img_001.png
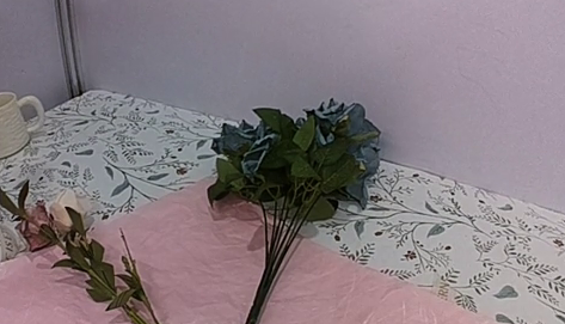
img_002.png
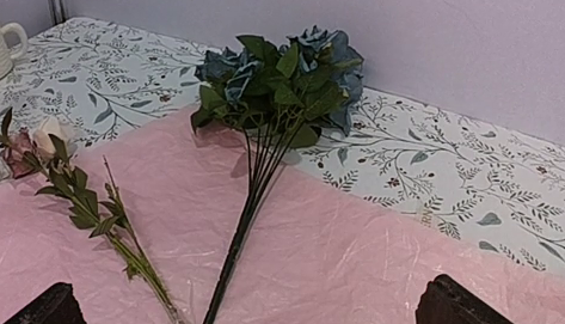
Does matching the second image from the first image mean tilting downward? yes
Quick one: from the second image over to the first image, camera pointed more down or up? up
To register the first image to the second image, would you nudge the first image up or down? up
